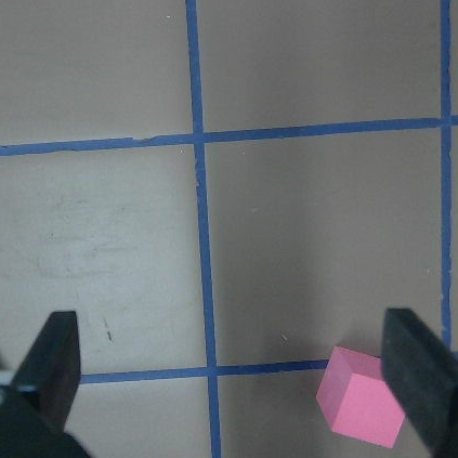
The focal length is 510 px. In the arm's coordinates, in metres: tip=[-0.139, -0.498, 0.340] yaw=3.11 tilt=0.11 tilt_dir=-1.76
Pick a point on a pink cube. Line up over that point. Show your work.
Pink cube: at (360, 406)
Spot straight below the gripper: (208, 203)
Error right in the image ≈ 0.132 m
Error up in the image ≈ -0.180 m
Image right, in the arm's axes = (cos(yaw), sin(yaw)) = (cos(3.11), sin(3.11)) = (-1.000, 0.032)
Image up, in the arm's axes = (-sin(yaw), cos(yaw)) = (-0.032, -1.000)
Move = error right · image right + error up · image up = 0.132 · (-1.000, 0.032) + (-0.180) · (-0.032, -1.000) = (-0.126, 0.184) m
New position = tip + move = (-0.139, -0.498) + (-0.126, 0.184) = (-0.265, -0.314) m
Length of the move = √((-0.126)² + 0.184²) = 0.223 m
Already lined up (within 0.02 m)? 0.223 ≥ 0.02, so no
